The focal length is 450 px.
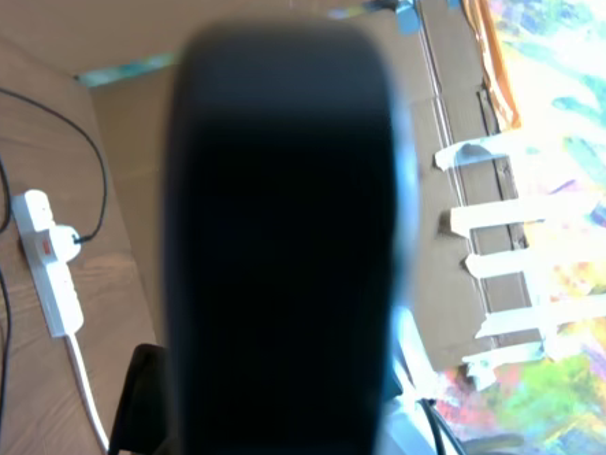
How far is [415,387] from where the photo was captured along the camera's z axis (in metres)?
1.045

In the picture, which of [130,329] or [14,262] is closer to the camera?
[14,262]

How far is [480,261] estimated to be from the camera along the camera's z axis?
1.026 m

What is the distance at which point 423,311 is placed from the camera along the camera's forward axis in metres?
1.030

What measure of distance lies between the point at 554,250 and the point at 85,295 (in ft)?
3.189

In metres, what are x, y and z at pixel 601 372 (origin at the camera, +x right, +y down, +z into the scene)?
(0.667, 0.325, 1.059)

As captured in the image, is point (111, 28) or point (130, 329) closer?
point (111, 28)

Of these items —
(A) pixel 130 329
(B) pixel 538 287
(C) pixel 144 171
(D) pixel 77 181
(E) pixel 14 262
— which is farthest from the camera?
(B) pixel 538 287

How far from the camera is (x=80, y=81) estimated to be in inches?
35.87

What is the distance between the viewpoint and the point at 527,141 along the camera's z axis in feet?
3.301

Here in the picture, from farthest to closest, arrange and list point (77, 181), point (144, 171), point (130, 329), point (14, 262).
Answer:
point (144, 171)
point (130, 329)
point (77, 181)
point (14, 262)

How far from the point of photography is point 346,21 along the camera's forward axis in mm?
971

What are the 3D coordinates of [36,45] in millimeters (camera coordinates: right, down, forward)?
(-450, -307, 705)

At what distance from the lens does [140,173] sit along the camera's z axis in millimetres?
970

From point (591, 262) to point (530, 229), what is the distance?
15.6cm

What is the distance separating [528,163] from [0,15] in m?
1.025

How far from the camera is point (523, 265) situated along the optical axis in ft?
3.381

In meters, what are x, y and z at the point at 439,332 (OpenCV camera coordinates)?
(0.306, 0.236, 1.036)

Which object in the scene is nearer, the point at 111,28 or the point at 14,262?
the point at 14,262

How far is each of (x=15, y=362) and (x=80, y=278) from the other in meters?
0.218

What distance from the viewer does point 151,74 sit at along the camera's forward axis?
3.142 feet

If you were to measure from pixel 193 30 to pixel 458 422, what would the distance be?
1.023 meters

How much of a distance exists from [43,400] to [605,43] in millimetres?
1241
